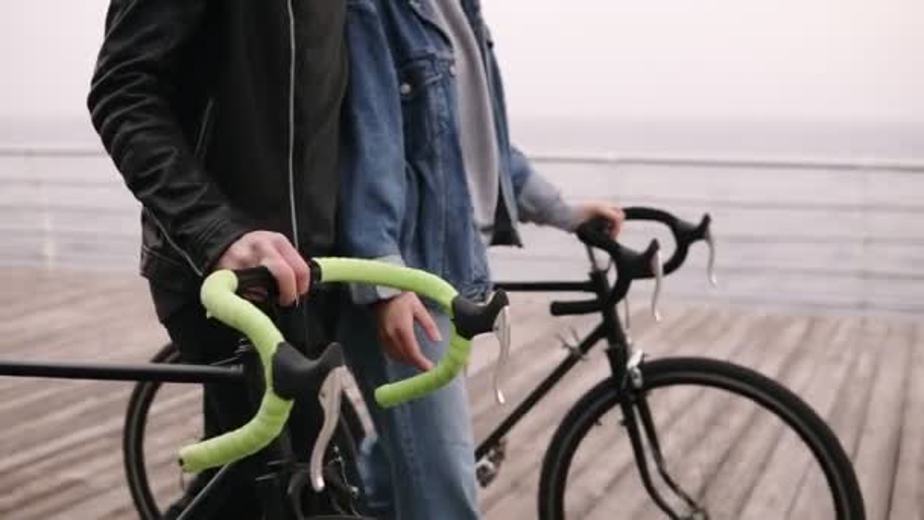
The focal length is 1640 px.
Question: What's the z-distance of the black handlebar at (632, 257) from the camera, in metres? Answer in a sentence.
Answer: The z-distance from the camera to the black handlebar at (632, 257) is 2.550 m.

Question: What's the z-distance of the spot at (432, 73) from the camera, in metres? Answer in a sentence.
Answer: The z-distance from the camera to the spot at (432, 73) is 2.076 m.

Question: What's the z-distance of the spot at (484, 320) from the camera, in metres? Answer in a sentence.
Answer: The z-distance from the camera to the spot at (484, 320) is 1.774 m.

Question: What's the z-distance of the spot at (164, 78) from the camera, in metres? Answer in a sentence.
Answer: The z-distance from the camera to the spot at (164, 78) is 1.906 m.

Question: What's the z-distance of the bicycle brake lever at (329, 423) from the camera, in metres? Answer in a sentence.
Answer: The z-distance from the camera to the bicycle brake lever at (329, 423) is 1.580 m.

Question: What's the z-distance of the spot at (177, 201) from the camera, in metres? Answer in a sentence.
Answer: The z-distance from the camera to the spot at (177, 201) is 1.850 m.

